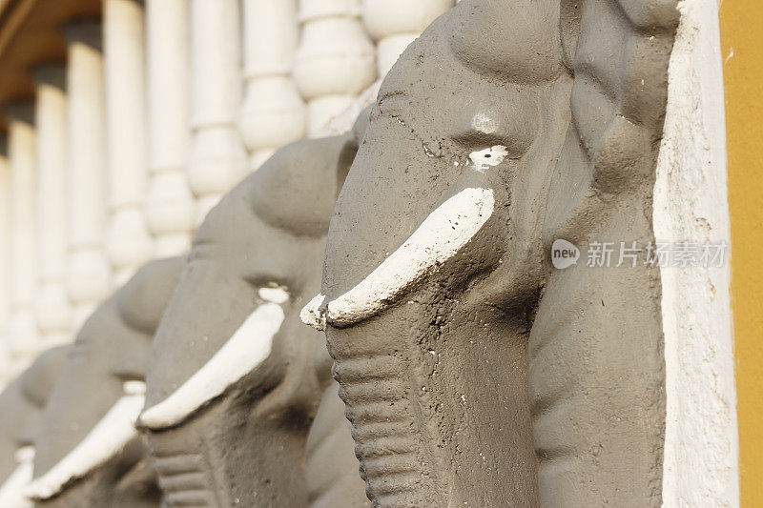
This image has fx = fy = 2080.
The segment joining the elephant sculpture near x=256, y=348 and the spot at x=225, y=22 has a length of 1.52 meters.
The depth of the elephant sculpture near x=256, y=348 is 2.90 meters.
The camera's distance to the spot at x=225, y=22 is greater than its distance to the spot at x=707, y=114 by 2.08 meters.
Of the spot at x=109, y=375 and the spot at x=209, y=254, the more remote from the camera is the spot at x=109, y=375.
